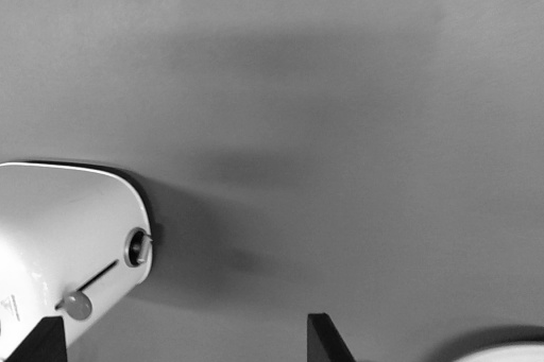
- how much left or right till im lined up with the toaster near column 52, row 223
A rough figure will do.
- Left: 0.13 metres.
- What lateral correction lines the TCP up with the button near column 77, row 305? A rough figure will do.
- Left: 0.10 metres.
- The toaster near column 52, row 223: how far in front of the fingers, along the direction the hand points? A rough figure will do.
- Approx. 0.18 metres.
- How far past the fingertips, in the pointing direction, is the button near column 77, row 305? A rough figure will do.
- Approx. 0.15 metres.
